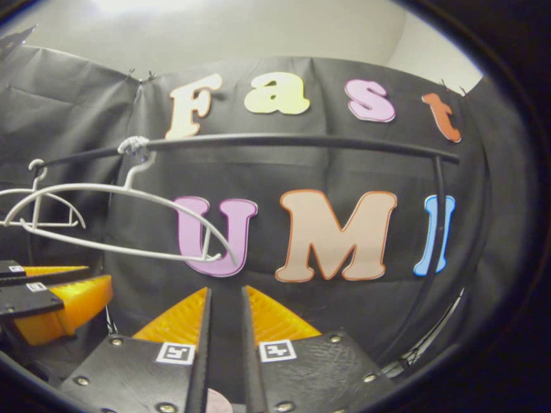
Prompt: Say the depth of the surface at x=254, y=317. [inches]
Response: About 3.9 inches from the camera.

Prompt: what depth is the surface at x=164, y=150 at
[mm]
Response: It's roughly 249 millimetres from the lens.

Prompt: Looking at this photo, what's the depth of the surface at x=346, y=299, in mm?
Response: 560 millimetres from the camera.

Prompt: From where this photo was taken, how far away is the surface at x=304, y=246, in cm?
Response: Roughly 56.5 centimetres.

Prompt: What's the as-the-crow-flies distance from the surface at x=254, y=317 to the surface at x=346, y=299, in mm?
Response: Close to 583 millimetres.

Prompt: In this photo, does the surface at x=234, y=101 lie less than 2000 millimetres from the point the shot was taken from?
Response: yes

